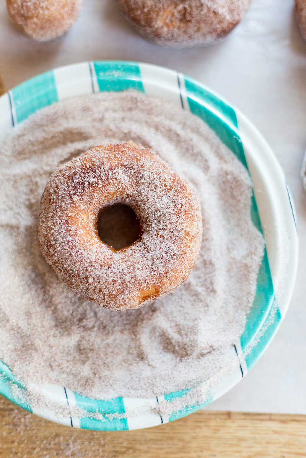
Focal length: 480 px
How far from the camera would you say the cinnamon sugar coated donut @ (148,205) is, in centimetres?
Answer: It's roughly 23.8 centimetres from the lens.
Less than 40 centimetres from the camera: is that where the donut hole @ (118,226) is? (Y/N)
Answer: Y
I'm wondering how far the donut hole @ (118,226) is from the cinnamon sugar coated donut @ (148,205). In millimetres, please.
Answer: About 33 millimetres, straight-line.
